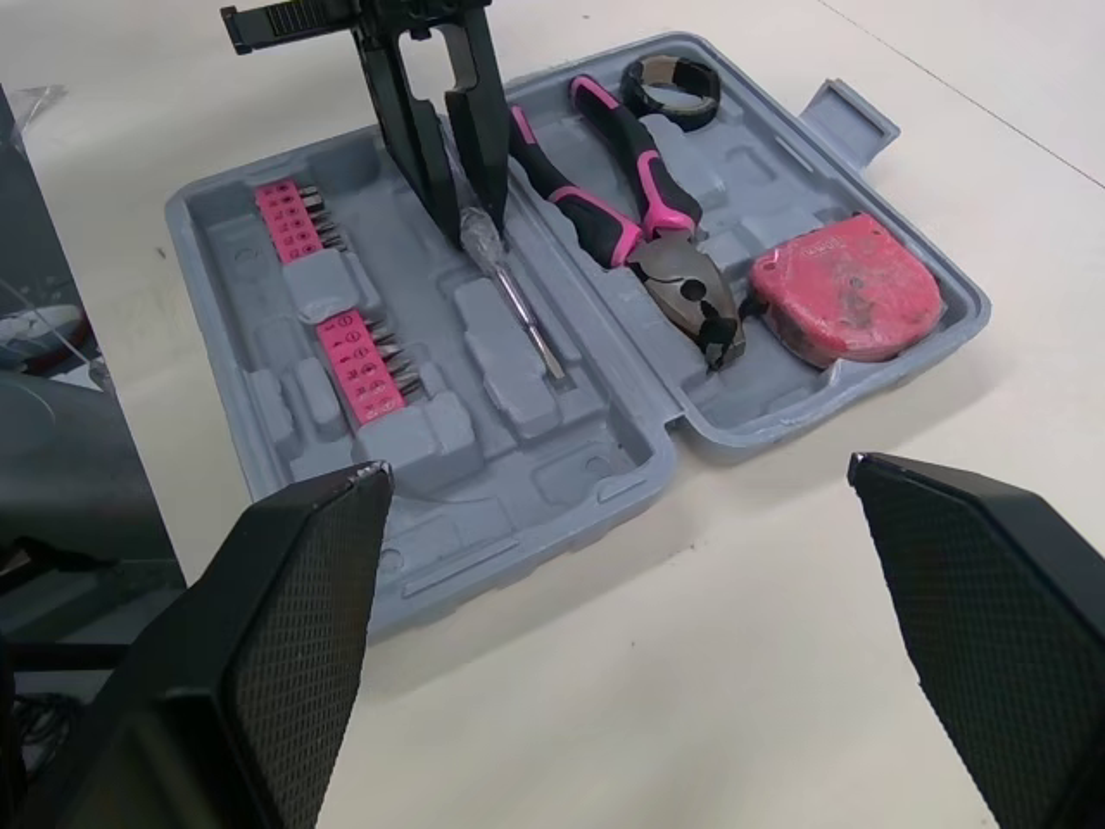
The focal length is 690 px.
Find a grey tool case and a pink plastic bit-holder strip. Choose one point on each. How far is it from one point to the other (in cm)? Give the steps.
Grey tool case: at (515, 467), depth ~ 21.5 cm
Pink plastic bit-holder strip: at (370, 389), depth ~ 22.3 cm
Difference in the image plane ~ 5.4 cm
Depth difference = 22.3 - 21.5 = 0.8 cm
Distance = sqrt(difference in the image plane**2 + depth difference**2) = sqrt(5.4**2 + 0.8**2) = 5.5 cm
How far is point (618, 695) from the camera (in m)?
0.189
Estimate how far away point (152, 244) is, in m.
0.283
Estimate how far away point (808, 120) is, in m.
0.283
